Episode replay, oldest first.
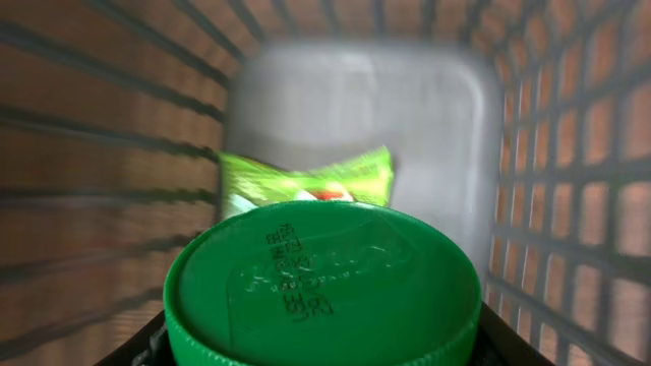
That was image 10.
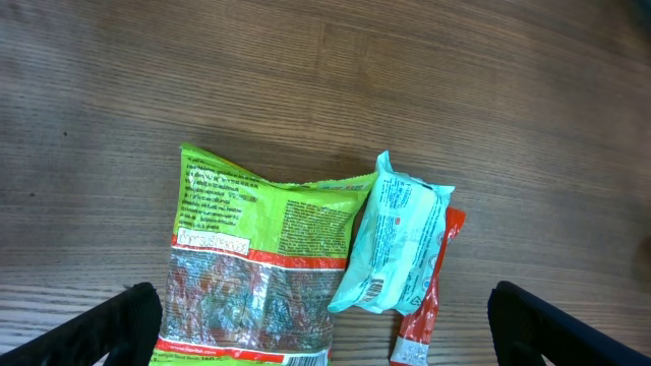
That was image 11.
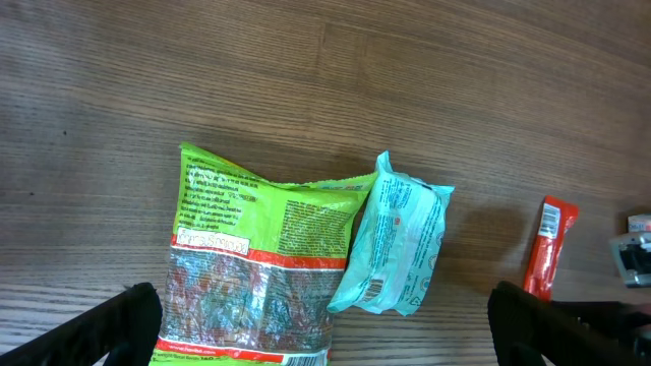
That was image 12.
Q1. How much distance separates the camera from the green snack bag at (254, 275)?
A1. Approx. 9.1 in.

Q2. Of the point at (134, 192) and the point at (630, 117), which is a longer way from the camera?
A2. The point at (630, 117).

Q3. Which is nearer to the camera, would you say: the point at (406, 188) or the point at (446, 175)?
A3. The point at (406, 188).

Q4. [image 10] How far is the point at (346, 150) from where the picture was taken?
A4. Approx. 11.0 in.

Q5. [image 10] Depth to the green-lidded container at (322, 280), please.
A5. Approx. 2.7 in.

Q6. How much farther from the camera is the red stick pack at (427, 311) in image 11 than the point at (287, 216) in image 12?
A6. 2.0 in.

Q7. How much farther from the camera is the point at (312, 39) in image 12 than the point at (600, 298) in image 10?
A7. 5.0 in.

